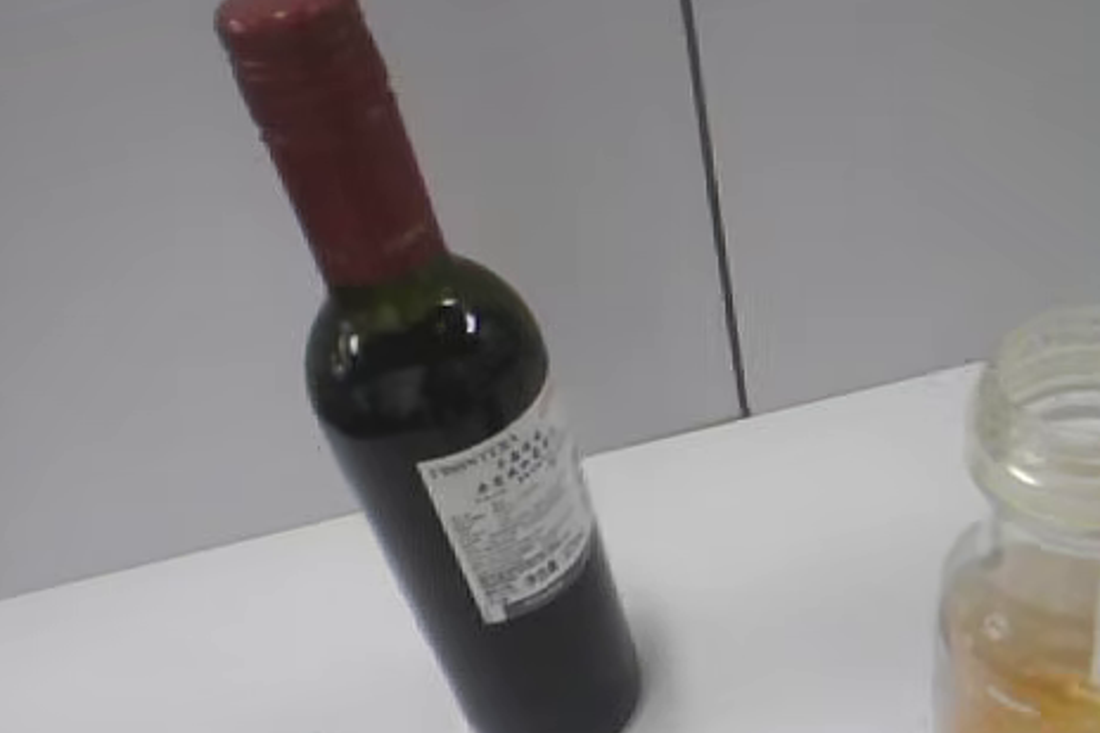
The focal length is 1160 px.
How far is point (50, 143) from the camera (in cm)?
35.4
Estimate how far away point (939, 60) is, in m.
0.388
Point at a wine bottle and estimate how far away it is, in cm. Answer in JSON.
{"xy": [430, 392], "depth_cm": 26.6}
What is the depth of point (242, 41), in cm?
21.3
